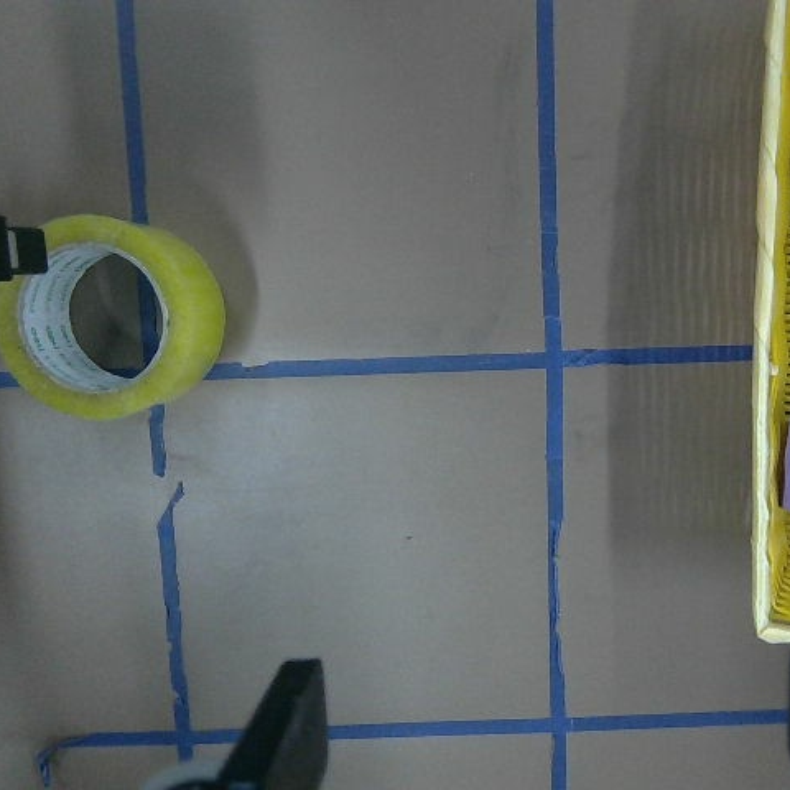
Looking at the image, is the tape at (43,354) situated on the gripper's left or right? left
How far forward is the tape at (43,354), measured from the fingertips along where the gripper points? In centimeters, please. 27 cm
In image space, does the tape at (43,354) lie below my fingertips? no
